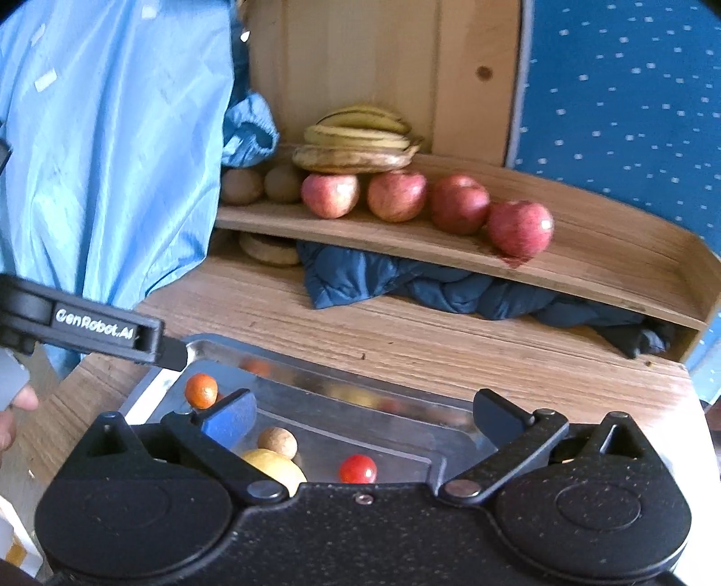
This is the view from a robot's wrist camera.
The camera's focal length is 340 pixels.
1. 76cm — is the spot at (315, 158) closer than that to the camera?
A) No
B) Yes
B
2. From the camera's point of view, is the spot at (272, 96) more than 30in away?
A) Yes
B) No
B
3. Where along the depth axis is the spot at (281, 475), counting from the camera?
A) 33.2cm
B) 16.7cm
B
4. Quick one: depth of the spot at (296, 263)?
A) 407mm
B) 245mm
A
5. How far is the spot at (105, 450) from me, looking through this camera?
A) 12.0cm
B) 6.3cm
B
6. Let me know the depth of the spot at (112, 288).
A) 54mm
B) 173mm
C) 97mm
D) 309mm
D
